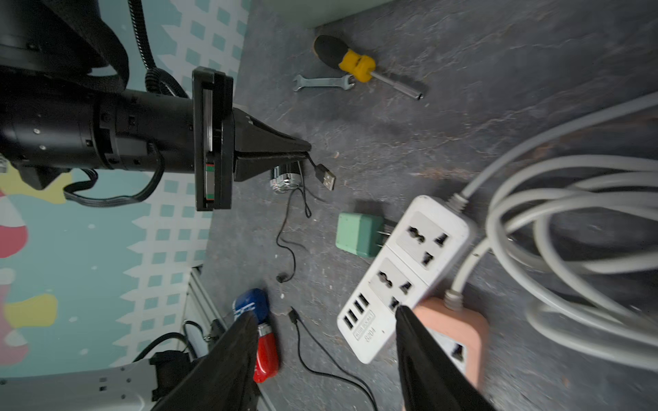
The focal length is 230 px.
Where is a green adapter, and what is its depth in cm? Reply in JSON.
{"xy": [357, 235], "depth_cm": 24.3}
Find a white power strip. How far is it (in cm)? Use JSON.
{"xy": [402, 277], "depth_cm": 20.1}
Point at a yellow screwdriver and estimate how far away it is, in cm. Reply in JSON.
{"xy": [356, 65], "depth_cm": 26.7}
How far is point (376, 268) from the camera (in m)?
0.220
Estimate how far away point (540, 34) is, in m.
0.175
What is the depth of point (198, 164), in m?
0.177
